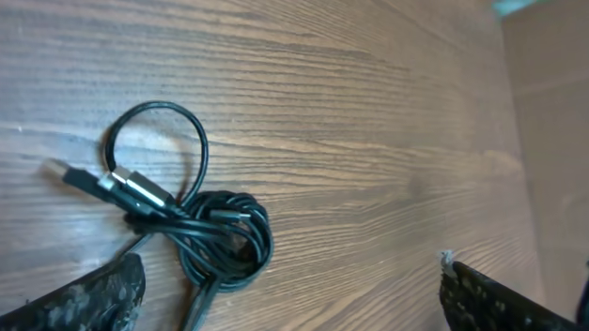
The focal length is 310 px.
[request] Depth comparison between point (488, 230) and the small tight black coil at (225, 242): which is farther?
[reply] Point (488, 230).
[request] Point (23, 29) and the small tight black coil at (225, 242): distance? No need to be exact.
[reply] 18 cm.
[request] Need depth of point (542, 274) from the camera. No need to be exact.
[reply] 72 cm.
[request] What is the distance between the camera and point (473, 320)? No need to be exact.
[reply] 8 cm.
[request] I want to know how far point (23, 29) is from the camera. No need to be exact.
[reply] 18 cm.
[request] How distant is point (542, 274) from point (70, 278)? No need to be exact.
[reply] 93 cm.
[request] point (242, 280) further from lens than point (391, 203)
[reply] No.
